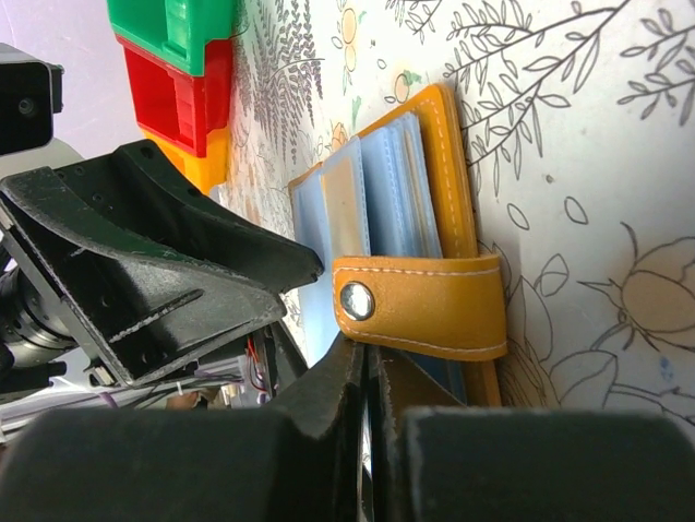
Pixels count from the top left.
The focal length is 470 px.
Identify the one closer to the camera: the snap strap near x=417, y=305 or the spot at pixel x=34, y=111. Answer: The snap strap near x=417, y=305
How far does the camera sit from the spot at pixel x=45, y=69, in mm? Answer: 222 mm
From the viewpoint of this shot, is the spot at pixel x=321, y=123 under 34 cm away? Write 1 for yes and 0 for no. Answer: 1
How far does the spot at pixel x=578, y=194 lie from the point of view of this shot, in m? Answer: 0.080 m
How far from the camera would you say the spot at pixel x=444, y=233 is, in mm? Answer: 113 mm
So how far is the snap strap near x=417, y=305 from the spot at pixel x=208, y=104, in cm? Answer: 35.6 cm
